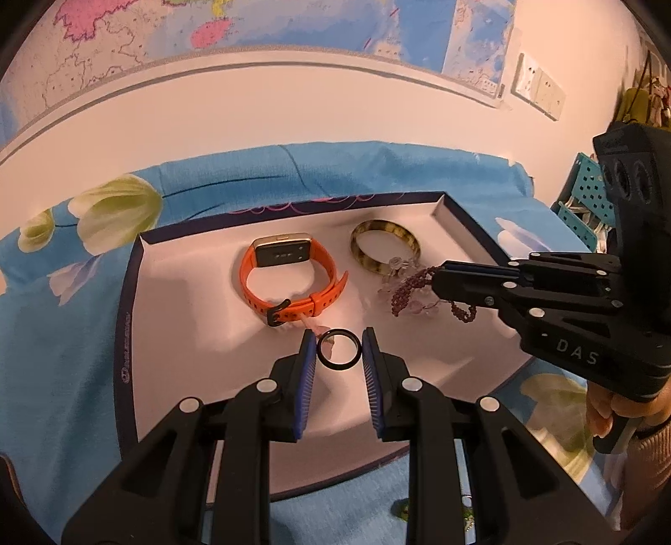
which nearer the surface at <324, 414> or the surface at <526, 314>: The surface at <526, 314>
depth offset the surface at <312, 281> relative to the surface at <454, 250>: -0.052 m
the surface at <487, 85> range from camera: 0.274 m
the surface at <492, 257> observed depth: 0.214 m
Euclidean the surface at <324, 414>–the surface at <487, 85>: 0.466 m
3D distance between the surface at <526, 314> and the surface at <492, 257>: 0.147 m
